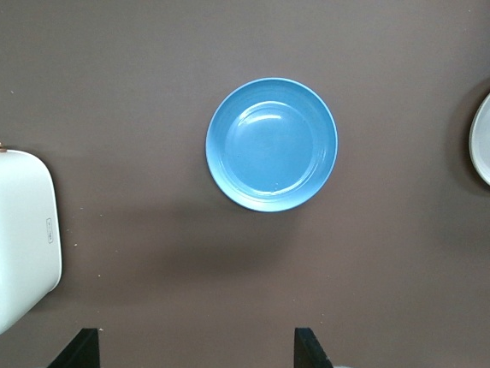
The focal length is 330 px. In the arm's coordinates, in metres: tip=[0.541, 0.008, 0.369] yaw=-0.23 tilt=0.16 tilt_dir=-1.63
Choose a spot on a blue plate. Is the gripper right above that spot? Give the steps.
Blue plate: at (272, 145)
Spot straight below the gripper: (206, 191)
Error right in the image ~ 0.104 m
Error up in the image ~ 0.069 m
Image right, in the arm's axes = (cos(yaw), sin(yaw)) = (cos(-0.23), sin(-0.23)) = (0.974, -0.228)
Image up, in the arm's axes = (-sin(yaw), cos(yaw)) = (0.228, 0.974)
Move = error right * image right + error up * image up = 0.104 * (0.974, -0.228) + 0.069 * (0.228, 0.974) = (0.117, 0.043) m
New position = tip + move = (0.541, 0.008) + (0.117, 0.043) = (0.658, 0.051) m
Length of the move = sqrt(0.117**2 + 0.043**2) = 0.125 m
Lined up (within 0.02 m)? 0.125 >= 0.02, so no
